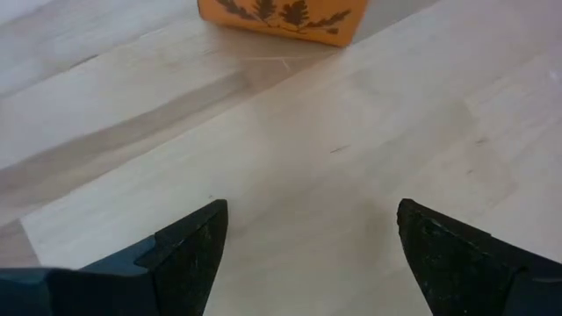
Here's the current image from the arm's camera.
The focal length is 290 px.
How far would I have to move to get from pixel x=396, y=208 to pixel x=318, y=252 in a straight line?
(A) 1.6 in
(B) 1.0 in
(A)
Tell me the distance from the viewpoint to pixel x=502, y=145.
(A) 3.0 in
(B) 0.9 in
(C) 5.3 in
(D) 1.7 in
(C)
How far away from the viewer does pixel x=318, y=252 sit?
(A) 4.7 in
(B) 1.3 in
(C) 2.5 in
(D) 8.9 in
(A)
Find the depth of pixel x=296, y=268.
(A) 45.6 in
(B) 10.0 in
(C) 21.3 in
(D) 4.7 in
(D)
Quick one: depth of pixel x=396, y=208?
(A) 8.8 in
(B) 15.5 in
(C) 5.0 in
(C)
